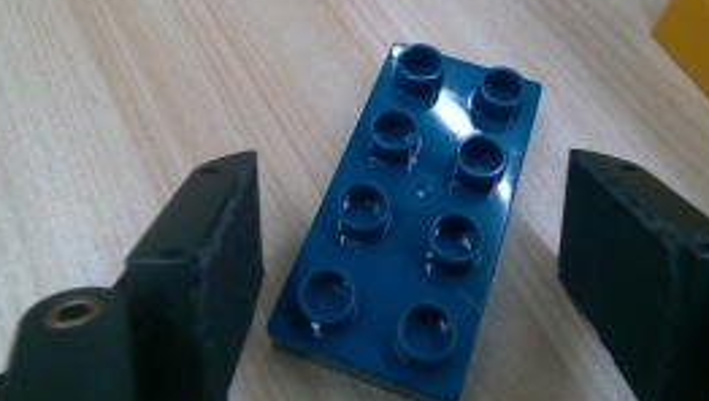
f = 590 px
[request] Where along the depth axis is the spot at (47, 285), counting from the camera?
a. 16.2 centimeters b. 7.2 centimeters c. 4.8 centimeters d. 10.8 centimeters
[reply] d. 10.8 centimeters
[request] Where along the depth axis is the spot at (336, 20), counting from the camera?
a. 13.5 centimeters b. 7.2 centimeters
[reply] a. 13.5 centimeters
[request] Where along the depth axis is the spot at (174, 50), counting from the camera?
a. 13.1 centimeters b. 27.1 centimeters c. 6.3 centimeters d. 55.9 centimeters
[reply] a. 13.1 centimeters
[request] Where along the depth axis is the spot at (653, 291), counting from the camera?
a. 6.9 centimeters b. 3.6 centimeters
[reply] a. 6.9 centimeters
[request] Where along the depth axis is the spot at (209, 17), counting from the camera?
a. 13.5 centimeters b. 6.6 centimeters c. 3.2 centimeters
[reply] a. 13.5 centimeters
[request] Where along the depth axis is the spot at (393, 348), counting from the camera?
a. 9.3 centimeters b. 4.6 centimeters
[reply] a. 9.3 centimeters
